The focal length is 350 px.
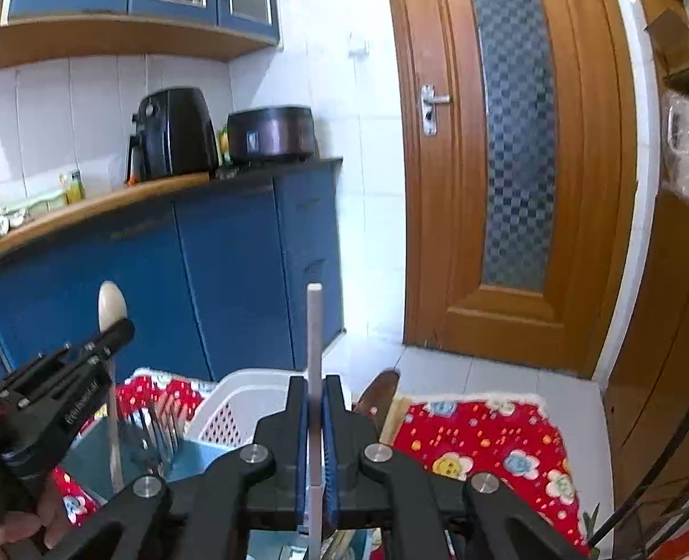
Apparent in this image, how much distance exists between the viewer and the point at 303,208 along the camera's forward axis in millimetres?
1175

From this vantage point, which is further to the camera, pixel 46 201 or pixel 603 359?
pixel 603 359

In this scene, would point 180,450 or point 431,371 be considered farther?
point 431,371

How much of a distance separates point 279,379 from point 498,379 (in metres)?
1.16

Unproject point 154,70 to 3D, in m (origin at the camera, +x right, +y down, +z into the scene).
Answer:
(-0.697, -0.818, 1.003)

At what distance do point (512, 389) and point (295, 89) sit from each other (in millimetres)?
1465

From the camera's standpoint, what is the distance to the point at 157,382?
1.381ft

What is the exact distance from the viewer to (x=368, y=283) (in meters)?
1.48

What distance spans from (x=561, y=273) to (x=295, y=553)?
1229 mm

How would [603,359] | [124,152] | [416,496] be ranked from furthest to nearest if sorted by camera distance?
[603,359]
[124,152]
[416,496]

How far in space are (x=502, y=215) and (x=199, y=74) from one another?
4.375 feet

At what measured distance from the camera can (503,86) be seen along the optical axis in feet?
3.12

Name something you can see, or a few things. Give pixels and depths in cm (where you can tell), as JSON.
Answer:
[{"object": "red flower-print cloth", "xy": [480, 449], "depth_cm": 30.6}, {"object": "teal bin", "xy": [197, 463]}, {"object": "thin grey chopstick", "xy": [315, 336]}, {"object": "white slotted basket", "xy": [231, 404], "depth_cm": 31.5}]

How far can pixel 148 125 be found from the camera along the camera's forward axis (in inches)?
31.80

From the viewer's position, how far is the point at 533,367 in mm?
1246

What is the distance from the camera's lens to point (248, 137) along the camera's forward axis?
42.62 inches

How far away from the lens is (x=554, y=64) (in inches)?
32.91

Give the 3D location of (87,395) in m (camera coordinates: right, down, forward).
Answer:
(-0.130, 0.058, 0.134)
